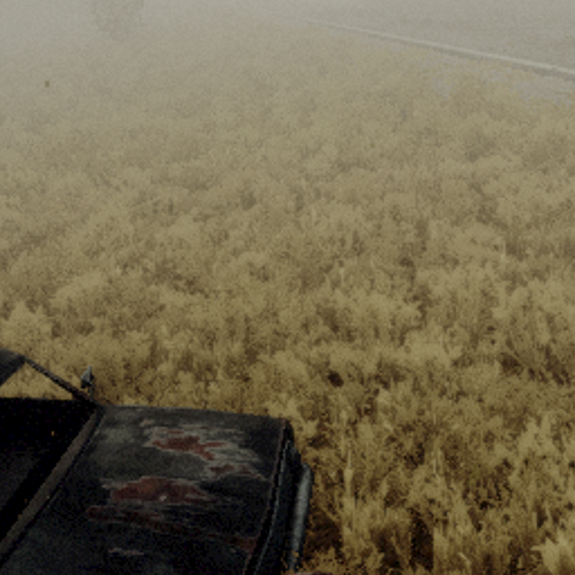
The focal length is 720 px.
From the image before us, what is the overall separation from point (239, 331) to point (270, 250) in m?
1.94

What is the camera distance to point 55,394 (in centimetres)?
593

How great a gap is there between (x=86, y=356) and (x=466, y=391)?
9.33 feet

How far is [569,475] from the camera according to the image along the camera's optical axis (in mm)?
4794

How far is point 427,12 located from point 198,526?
25707mm

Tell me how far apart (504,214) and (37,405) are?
5.21 m

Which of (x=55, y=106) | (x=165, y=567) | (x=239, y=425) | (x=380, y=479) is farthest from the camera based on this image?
(x=55, y=106)

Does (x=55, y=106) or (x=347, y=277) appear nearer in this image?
(x=347, y=277)

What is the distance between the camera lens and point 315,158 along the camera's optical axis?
10711 mm

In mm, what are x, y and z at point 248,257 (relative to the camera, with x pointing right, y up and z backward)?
(-438, 362, -7705)

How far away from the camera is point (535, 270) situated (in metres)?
7.24

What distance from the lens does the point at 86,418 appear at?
4851mm

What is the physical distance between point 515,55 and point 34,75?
18228mm

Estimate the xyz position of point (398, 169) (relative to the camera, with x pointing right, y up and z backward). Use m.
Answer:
(1.49, 1.66, -9.92)

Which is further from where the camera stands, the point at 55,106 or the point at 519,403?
the point at 55,106

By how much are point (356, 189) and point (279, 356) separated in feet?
12.2

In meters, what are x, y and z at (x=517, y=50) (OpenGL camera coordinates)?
(5.40, 5.63, -16.77)

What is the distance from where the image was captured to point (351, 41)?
851 inches

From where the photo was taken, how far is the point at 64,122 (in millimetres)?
15735

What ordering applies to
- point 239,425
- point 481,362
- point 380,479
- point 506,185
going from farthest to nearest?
point 506,185 → point 481,362 → point 380,479 → point 239,425

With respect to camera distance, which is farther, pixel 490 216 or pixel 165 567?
pixel 490 216

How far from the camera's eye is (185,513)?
12.4 ft

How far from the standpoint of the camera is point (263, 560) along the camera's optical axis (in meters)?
3.71
